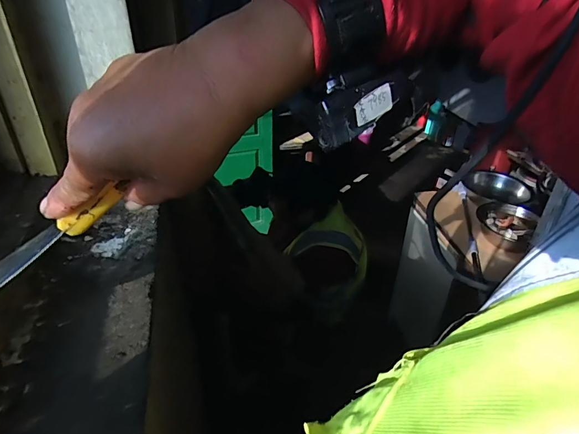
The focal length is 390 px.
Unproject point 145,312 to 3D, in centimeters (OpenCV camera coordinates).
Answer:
(-12.0, 8.1, 34.5)

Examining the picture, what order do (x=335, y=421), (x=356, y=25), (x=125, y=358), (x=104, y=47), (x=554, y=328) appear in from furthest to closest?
(x=104, y=47), (x=125, y=358), (x=335, y=421), (x=356, y=25), (x=554, y=328)

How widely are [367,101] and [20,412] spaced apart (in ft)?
0.968

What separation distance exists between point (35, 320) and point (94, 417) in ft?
0.355

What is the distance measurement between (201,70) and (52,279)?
26.6cm

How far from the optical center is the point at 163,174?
217 millimetres

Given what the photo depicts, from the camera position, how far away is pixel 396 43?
23.2cm

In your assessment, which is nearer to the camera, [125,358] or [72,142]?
[72,142]

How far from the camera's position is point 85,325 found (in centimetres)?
33.0

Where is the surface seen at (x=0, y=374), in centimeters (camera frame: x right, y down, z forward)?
(-19.6, 10.8, 28.7)

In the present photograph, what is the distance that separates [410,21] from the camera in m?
0.222

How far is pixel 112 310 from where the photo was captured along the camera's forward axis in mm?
344

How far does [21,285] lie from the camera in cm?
35.7

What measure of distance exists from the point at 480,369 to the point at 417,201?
1.566 metres

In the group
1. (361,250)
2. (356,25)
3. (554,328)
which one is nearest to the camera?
(554,328)

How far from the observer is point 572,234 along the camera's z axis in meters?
0.159

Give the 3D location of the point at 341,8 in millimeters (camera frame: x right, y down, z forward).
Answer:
(27, -108, 201)

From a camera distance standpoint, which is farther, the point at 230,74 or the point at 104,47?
the point at 104,47

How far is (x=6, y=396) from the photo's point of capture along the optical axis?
0.276m

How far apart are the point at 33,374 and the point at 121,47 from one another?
0.317 meters

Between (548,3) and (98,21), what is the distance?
1.321ft

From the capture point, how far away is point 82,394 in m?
0.279
